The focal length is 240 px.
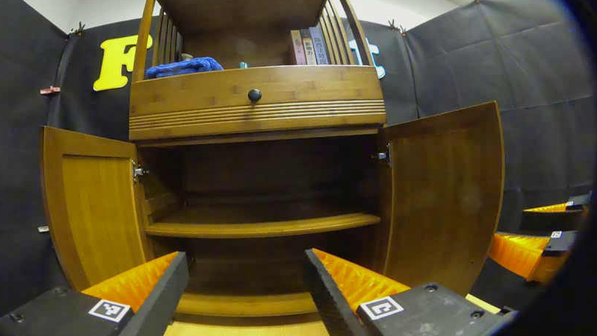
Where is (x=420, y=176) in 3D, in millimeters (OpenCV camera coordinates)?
(214, 21, 372)

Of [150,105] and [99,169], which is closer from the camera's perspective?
[99,169]

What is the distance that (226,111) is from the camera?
0.444m

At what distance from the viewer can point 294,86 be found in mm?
463

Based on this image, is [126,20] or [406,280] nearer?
[406,280]

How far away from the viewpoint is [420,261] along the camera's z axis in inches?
14.11

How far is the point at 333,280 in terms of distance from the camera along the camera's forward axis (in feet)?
0.378

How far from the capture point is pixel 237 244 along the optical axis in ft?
2.730

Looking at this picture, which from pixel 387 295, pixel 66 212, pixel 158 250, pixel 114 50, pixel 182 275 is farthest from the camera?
pixel 114 50

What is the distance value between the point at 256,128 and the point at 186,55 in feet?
1.604

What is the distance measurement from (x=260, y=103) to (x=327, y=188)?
537 millimetres

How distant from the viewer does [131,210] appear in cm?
38.1

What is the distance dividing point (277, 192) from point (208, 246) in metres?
0.353

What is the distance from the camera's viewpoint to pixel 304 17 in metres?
0.759

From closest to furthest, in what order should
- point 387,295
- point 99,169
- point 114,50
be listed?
point 387,295
point 99,169
point 114,50

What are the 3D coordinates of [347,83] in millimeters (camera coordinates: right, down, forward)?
(115, -201, 473)

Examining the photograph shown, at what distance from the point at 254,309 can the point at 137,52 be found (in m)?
0.821

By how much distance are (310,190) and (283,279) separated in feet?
1.238

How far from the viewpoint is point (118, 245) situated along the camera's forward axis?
0.301 meters

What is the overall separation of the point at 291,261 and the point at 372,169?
0.543 meters

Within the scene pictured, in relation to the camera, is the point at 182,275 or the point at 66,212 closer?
the point at 182,275

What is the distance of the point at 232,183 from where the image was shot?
32.86 inches

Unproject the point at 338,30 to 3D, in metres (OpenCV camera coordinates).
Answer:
(0.157, -0.487, 0.636)
